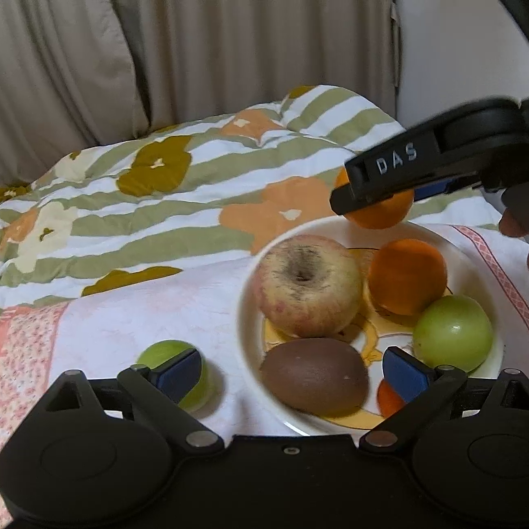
how wide would u say the apple at (x=307, y=283) is
(in centimeters)
=> For the apple at (x=307, y=283), the width is 6.9cm.
Need the farther of the bowl and the apple at (x=307, y=283) from the camera.
=> In this photo, of the bowl and the apple at (x=307, y=283), the more distant one is the bowl.
